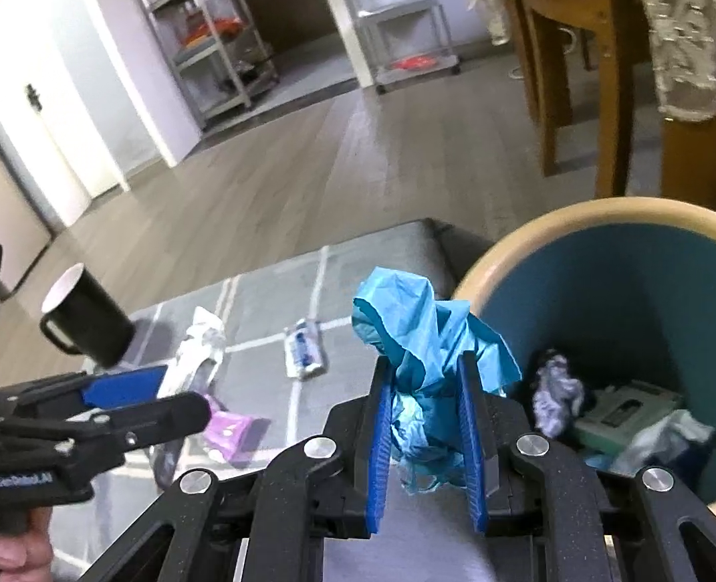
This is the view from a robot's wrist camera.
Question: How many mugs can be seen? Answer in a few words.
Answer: Just one

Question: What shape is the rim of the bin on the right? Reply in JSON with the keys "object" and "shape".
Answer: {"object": "bin rim", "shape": "round"}

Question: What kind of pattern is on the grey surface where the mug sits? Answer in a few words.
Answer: Pale crossing lines, like a plaid

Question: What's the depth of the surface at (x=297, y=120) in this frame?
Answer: 1.6 m, roughly.

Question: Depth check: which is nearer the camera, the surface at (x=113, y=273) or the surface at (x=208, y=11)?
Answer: The surface at (x=113, y=273) is closer.

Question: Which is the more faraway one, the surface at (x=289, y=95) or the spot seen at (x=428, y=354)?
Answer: The surface at (x=289, y=95) lies farther out.

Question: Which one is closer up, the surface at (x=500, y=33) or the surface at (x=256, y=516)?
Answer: That's the surface at (x=256, y=516).

